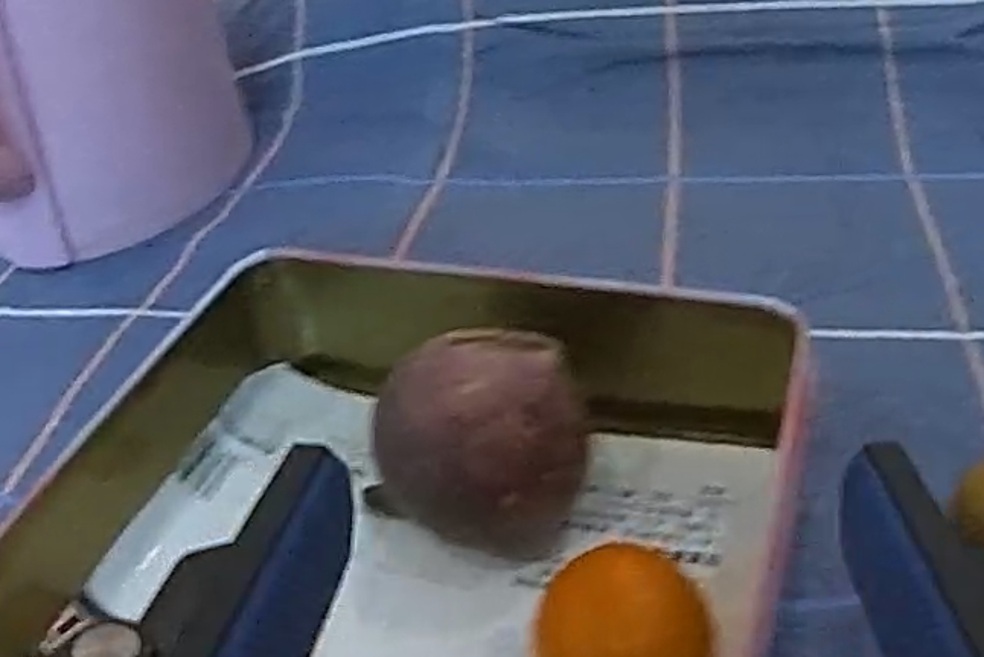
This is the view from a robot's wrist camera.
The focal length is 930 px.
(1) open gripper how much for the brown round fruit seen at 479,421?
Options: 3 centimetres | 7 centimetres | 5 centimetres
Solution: 5 centimetres
